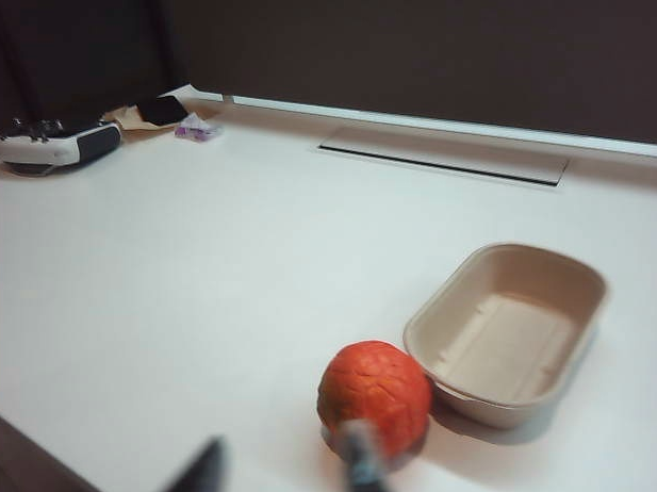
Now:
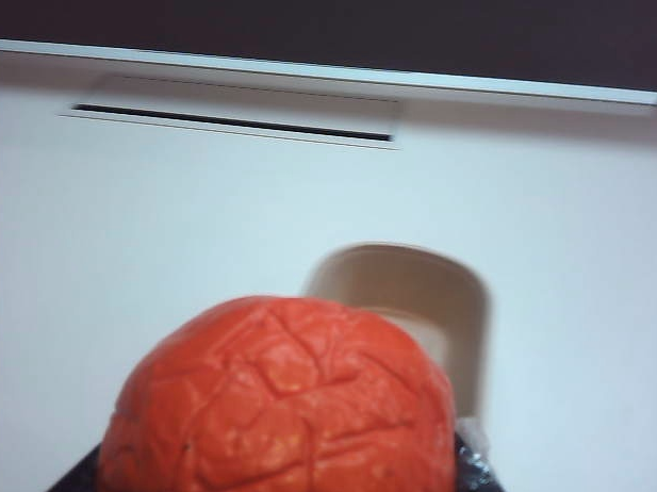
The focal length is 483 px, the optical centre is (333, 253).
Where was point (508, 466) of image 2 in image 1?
[596, 408]
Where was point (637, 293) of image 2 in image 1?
out of view
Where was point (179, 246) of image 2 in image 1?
[377, 238]
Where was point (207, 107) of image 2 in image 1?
[410, 153]
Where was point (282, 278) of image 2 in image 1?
[446, 267]
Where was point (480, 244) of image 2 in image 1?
[618, 268]
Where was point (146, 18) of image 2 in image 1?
[378, 89]
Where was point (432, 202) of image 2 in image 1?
[583, 234]
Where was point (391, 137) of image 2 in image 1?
[557, 184]
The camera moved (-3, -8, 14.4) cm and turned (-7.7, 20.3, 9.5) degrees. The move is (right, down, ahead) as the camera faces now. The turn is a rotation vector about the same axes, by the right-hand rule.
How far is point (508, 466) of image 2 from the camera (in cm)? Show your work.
In image 1: (596, 408)
Lens distortion: small
With the camera's turn undone = (596, 408) rotated by (7.7, -20.3, -9.5) degrees = (413, 299)
Shift in y = 299 − 466 = -167 px
Pixels from centre = 299 − 253 = 46 px
Depth = (focal length × move down − pixels from centre × move ahead) / shift = (483 × (-8) − 46 × 14.4) / (-167) = (-3864 − 662.4) / (-167) = -4526.4 / (-167) = 27.1 cm
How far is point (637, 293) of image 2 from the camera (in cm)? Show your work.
In image 1: out of view, so can't triangulate
Depth by eye ≈ 36.5 cm
